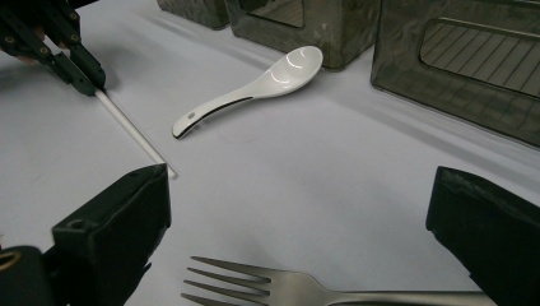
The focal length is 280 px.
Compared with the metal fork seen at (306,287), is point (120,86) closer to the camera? No
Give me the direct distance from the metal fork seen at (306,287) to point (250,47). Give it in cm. 24.3 centimeters
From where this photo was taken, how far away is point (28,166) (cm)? Looks like 22.5 centimeters.
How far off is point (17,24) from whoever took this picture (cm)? Approximately 24.0 centimeters.
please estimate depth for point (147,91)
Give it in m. Roughly 0.271 meters.
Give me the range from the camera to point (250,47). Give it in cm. Estimated at 29.5 centimeters.
